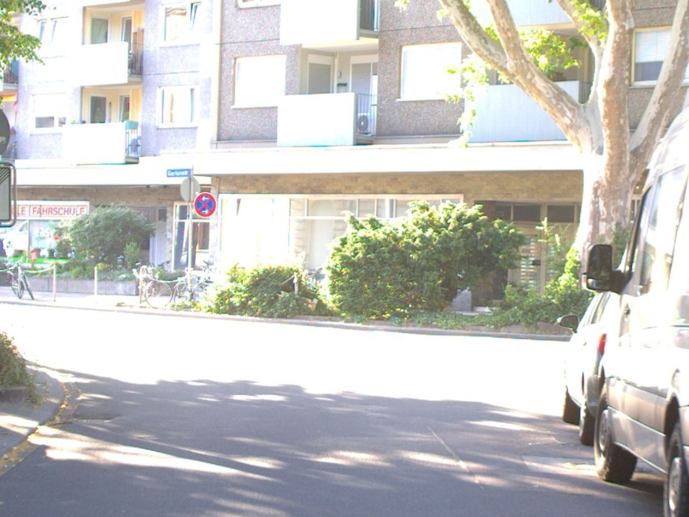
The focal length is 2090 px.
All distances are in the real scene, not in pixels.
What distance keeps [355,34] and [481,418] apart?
35.7m

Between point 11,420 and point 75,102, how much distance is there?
5801cm

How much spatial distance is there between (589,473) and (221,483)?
292 centimetres

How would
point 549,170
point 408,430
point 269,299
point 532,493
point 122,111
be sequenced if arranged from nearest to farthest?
1. point 532,493
2. point 408,430
3. point 269,299
4. point 549,170
5. point 122,111

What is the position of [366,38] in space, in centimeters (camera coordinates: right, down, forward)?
(57, -573, 5487)

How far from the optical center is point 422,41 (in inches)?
2137

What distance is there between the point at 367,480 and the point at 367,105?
4064 centimetres

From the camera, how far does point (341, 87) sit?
58059mm

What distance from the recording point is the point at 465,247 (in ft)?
138

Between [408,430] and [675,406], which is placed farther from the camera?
[408,430]

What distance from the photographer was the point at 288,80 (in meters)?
58.4

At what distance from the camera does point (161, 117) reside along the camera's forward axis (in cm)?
7145

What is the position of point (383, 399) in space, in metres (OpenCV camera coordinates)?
(0.41, 1.50, 22.34)

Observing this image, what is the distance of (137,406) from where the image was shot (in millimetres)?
20777

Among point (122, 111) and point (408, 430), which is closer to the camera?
point (408, 430)

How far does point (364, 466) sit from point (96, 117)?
60.0m

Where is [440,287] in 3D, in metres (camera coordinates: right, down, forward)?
(1.94, 0.59, 42.18)

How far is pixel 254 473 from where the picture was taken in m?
14.8

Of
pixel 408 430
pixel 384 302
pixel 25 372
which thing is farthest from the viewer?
pixel 384 302

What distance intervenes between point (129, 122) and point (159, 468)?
57.2 meters

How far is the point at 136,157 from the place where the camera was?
7128 cm

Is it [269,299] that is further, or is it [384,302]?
[269,299]

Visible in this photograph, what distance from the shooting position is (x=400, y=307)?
4320 cm
